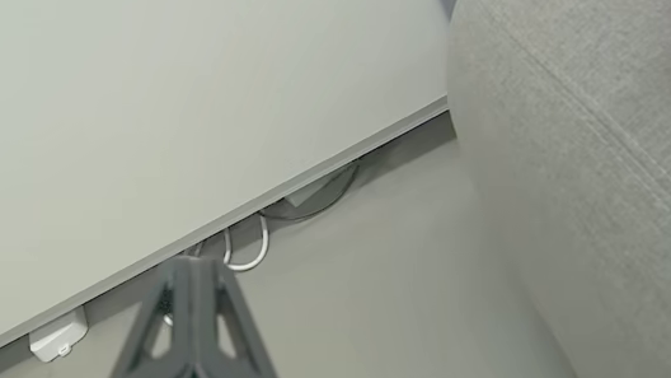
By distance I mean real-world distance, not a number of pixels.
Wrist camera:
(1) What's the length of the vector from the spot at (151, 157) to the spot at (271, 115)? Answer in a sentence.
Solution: I'd say 157 mm.
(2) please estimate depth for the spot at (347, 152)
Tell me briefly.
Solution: About 825 mm.
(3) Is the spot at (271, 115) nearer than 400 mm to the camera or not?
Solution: No.
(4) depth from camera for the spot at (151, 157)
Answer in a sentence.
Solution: Its depth is about 757 mm.
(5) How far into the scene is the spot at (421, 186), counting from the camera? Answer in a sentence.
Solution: It's 837 mm away.
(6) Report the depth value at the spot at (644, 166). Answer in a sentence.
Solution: The camera is 271 mm from the spot at (644, 166).
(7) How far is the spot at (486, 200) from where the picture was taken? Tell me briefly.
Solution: 497 mm, roughly.
